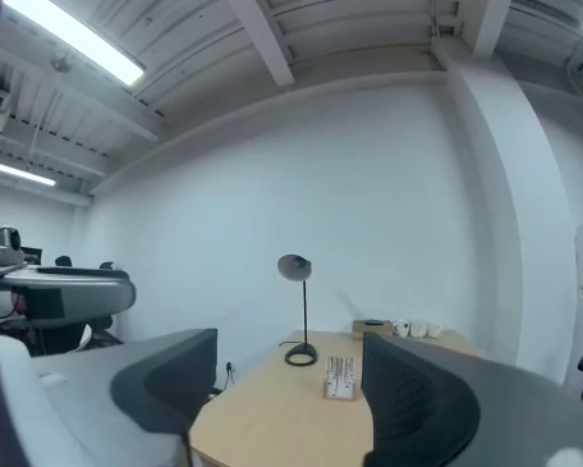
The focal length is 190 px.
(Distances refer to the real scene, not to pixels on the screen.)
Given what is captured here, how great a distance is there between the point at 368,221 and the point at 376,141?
58.9 cm

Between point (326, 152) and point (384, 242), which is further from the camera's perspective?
point (326, 152)

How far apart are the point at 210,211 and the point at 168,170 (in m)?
0.990

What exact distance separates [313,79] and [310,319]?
186.2cm

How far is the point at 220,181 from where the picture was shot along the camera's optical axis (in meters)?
1.661

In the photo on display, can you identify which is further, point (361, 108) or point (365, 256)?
point (361, 108)

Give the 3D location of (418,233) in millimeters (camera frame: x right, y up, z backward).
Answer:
(771, 4, -1060)

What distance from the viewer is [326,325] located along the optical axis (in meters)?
1.156

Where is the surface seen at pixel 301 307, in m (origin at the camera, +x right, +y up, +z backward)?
(0.065, -0.491, -1.230)

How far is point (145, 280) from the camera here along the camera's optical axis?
6.111ft

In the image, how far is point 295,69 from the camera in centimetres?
147.5

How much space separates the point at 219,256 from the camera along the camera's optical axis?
5.007 ft

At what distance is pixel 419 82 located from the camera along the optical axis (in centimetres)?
116.7

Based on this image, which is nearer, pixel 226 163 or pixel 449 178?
pixel 449 178

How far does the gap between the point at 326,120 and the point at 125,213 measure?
285.9cm

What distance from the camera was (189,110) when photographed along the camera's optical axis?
1.929 meters

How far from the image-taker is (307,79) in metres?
1.412

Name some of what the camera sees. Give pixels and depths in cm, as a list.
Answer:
- card stand [339, 378]: 50.0 cm
